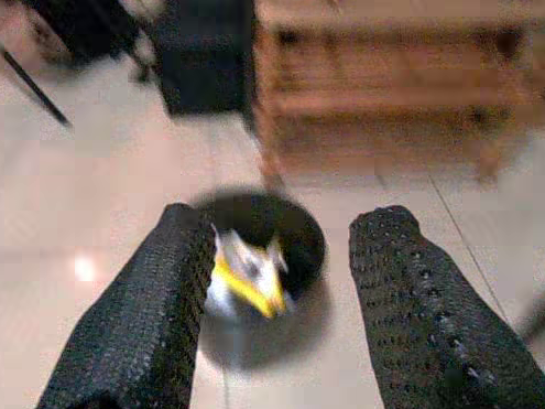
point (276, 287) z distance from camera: 69.6cm.
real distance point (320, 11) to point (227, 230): 42.4cm.
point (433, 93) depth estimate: 94.4cm.
